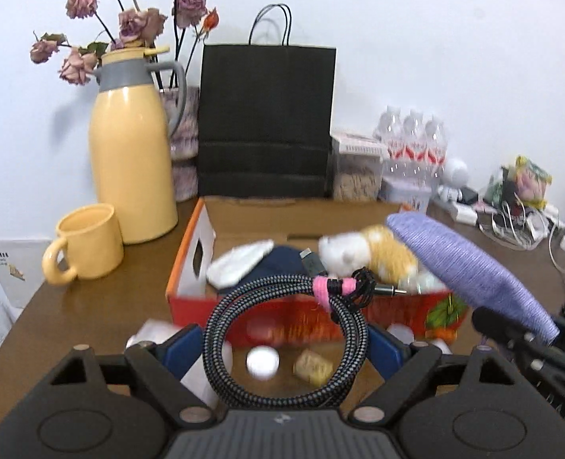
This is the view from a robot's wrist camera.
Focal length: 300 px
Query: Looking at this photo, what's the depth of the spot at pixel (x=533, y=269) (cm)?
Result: Around 43.7 cm.
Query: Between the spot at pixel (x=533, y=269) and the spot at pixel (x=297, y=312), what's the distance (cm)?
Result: Around 53.4 cm.
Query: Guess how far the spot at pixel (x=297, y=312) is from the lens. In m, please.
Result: Around 0.250 m.
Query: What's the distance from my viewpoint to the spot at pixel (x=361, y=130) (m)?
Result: Around 0.649 m.
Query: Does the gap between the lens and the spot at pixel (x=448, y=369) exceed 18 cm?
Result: No.
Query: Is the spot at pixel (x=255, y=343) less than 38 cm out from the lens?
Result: Yes.
